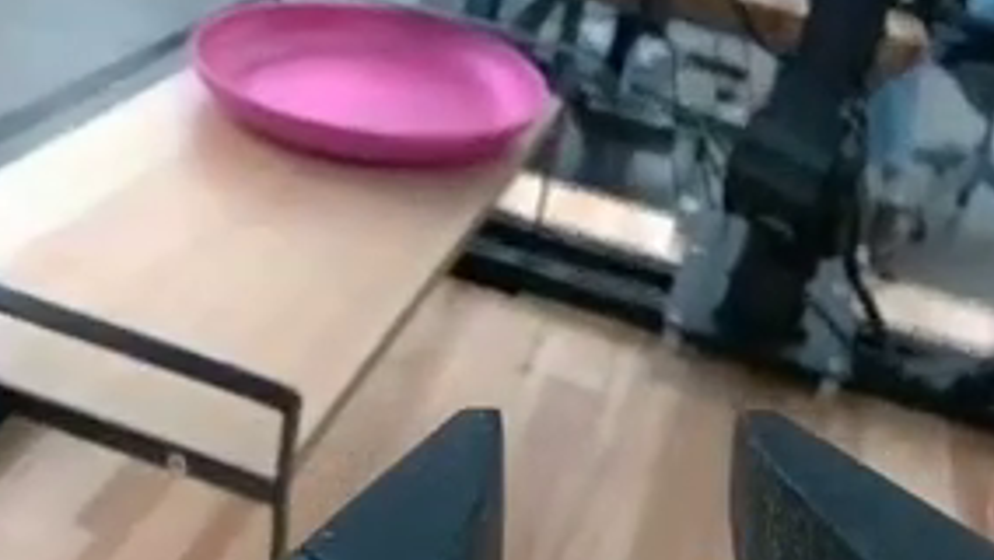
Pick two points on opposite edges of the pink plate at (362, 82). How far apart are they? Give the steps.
Real span: about 18.9 cm
Opposite edges: (197, 65), (548, 104)
Span in pixels = sqrt((548 - 197)^2 + (104 - 65)^2) = 353 px
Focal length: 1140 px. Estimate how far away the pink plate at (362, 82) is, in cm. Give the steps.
Distance from the camera = focal length * real span / span in pixels = 1140 * 18.9 / 353 = 61.0 cm
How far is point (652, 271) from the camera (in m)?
0.822
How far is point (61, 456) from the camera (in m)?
0.564
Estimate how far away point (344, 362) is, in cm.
42.9
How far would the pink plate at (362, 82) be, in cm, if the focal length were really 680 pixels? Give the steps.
Distance from the camera = focal length * real span / span in pixels = 680 * 18.9 / 353 = 36.4 cm
